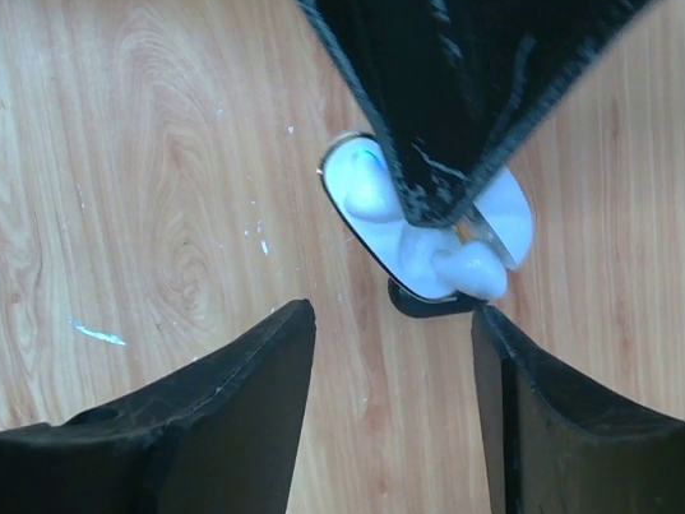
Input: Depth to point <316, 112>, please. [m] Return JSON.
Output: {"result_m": 0.322}
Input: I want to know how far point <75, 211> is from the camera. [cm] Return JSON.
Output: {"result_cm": 32.2}
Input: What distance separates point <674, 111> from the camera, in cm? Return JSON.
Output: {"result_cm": 33.6}
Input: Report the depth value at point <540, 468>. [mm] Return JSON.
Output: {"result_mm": 67}
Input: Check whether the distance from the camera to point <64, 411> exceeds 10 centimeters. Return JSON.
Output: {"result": true}
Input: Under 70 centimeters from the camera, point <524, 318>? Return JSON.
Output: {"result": true}
